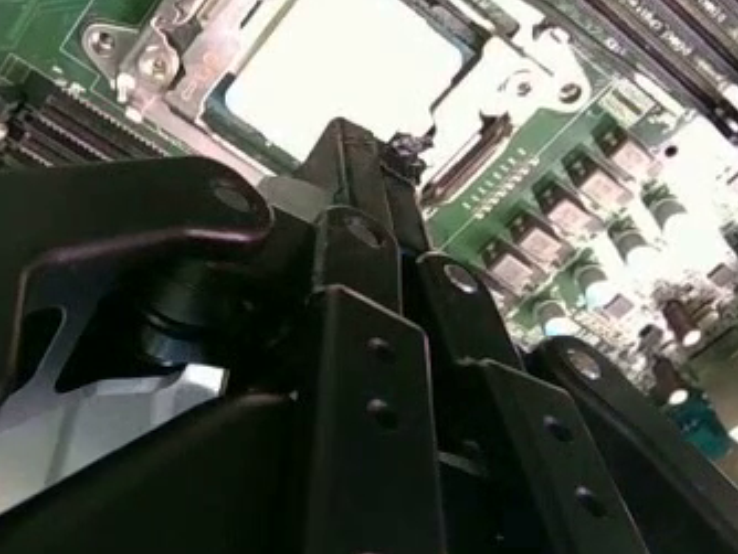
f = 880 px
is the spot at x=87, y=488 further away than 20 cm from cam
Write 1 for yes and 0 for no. 0
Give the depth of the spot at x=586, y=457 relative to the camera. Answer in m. 0.093 m.
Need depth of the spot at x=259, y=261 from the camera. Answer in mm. 109 mm.
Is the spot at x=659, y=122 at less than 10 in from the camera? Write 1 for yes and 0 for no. 1
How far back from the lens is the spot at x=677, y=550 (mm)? 98 mm.
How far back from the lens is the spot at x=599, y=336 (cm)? 25.5 cm.
